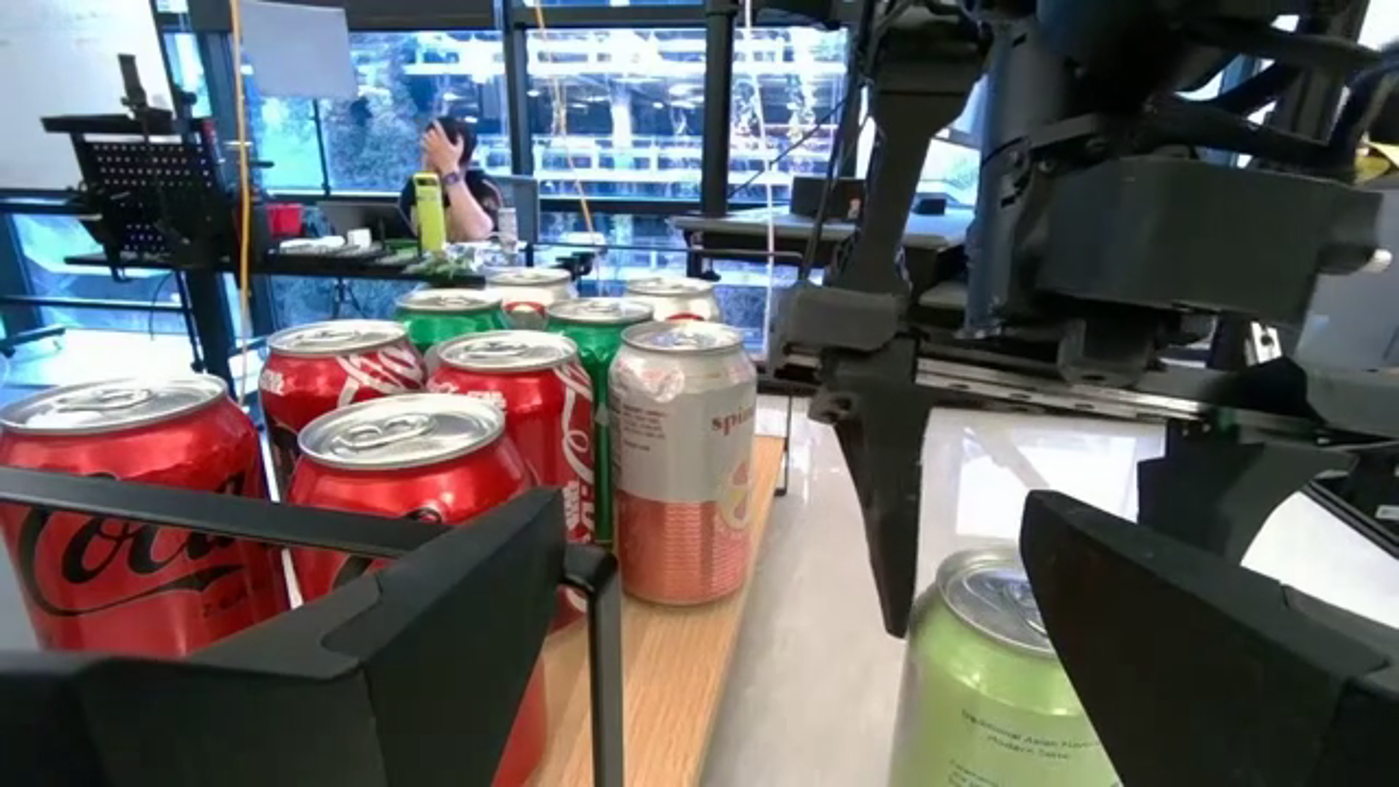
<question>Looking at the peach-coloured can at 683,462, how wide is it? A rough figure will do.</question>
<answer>62 mm</answer>
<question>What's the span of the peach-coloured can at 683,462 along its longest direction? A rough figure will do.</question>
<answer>130 mm</answer>
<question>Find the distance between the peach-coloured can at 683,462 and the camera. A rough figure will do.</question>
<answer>307 mm</answer>
